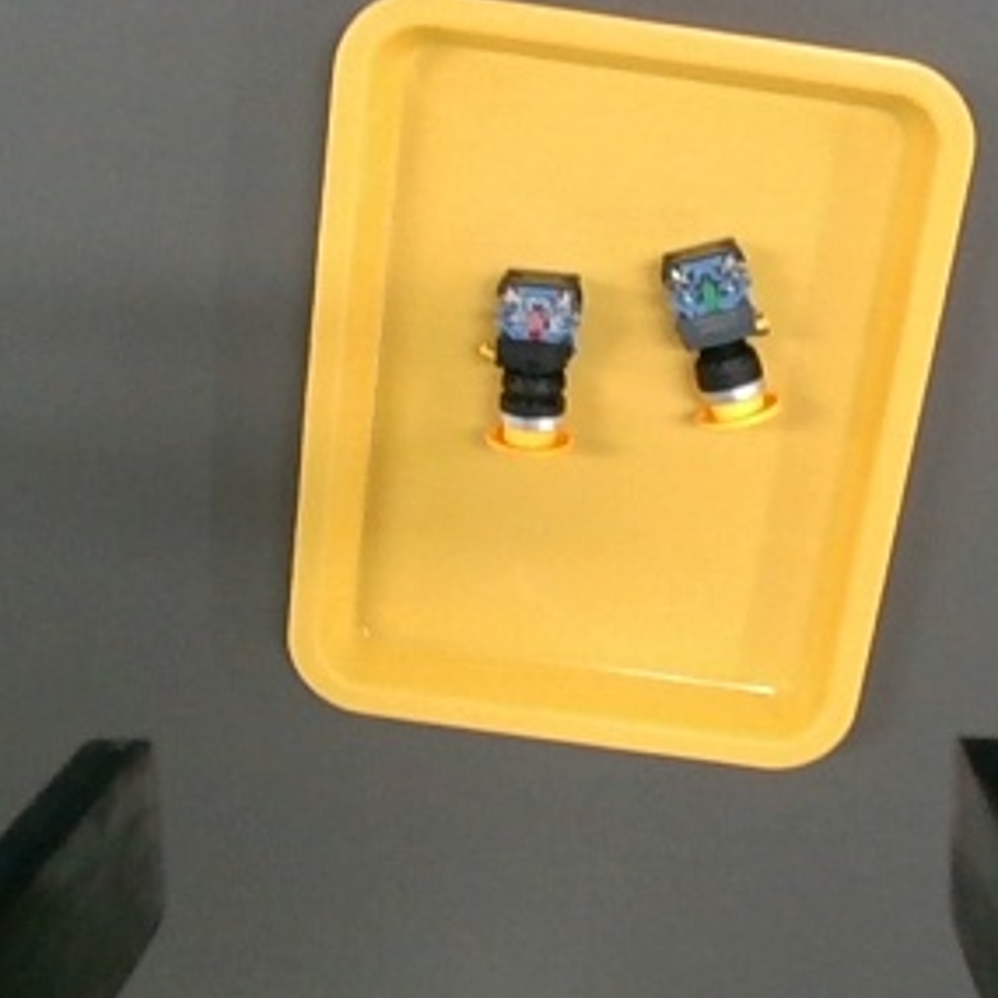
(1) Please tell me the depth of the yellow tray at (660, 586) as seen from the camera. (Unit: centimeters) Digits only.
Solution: 64.3
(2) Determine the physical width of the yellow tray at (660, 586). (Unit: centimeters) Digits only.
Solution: 26.5
